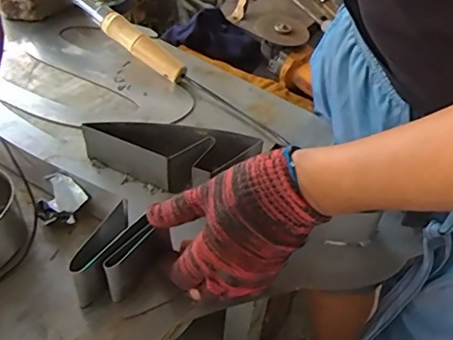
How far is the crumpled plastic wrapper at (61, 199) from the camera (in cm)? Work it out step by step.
Edge pixels: (64, 174), (64, 222)
Actual size ≈ 4.4 cm
Size in the image = 222 − 174 = 48 px
Focal length ≈ 510 px
Distance from the camera = focal length × actual size / size in the image = 510 × 4.4 / 48 = 46.8 cm
